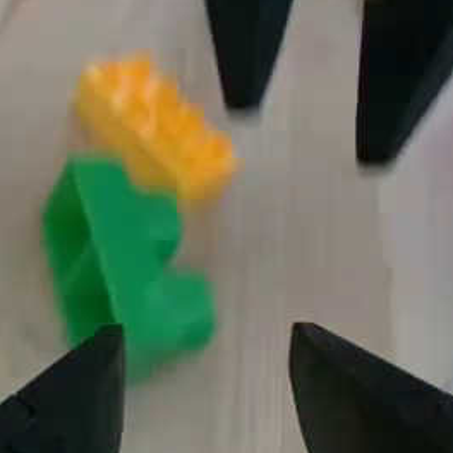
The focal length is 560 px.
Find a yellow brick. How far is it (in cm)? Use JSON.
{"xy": [151, 127], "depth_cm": 20.5}
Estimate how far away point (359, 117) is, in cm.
18.2
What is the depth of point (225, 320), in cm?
19.3
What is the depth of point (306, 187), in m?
0.250
